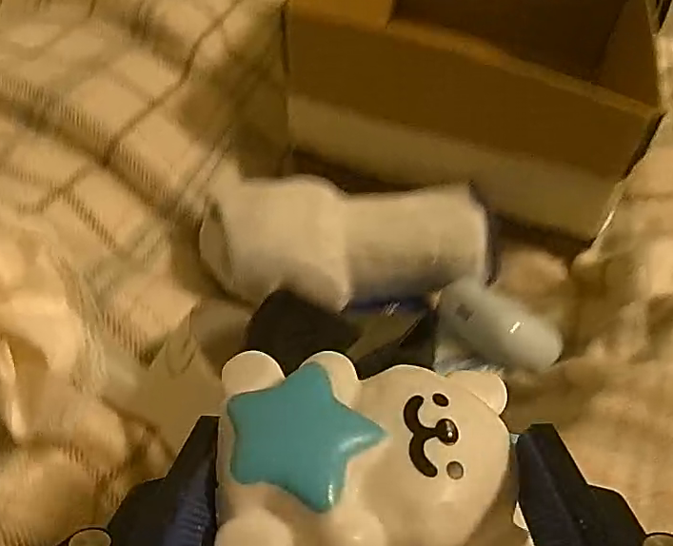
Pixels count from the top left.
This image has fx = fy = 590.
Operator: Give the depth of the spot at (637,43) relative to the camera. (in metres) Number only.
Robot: 0.303
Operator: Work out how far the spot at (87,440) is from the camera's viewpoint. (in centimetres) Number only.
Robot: 18.5
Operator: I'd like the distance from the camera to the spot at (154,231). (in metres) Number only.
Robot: 0.265
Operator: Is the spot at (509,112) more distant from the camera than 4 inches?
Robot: yes
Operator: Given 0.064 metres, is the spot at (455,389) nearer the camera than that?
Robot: no
